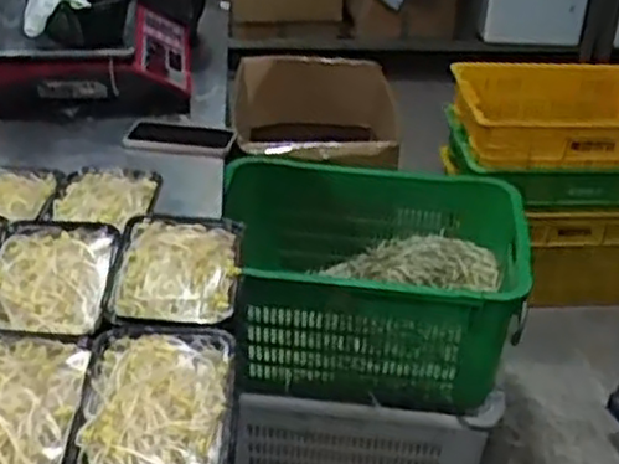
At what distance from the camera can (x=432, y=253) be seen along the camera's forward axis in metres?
1.794

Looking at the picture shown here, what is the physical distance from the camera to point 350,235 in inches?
77.55

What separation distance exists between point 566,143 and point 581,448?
0.756m

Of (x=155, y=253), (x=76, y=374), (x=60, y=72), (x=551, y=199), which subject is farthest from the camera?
(x=551, y=199)

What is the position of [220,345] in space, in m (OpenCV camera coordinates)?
(-0.079, 0.101, 0.785)

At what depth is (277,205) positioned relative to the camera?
1956 millimetres

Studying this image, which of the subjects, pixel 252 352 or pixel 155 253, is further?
pixel 252 352

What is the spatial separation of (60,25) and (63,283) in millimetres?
671

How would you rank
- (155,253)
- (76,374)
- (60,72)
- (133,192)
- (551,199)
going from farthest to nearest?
(551,199) > (60,72) > (133,192) > (155,253) > (76,374)

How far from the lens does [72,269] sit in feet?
2.868

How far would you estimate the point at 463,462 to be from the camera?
173.9 cm

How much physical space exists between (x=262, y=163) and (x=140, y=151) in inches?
21.46

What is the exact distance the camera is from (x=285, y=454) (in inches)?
69.80

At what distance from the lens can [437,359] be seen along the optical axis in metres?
1.611

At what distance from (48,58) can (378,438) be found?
2.961ft

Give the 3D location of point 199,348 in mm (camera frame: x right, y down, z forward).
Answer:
(-97, 103, 783)

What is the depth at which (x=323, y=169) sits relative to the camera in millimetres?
1897

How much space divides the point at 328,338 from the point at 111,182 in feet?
2.006

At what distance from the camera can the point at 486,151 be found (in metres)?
2.200

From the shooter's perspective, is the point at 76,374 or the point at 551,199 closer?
the point at 76,374

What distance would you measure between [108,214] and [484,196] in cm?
94.9

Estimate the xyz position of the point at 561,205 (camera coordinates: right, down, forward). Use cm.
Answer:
(67.6, -7.2, 232.9)

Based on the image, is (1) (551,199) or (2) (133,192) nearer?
(2) (133,192)
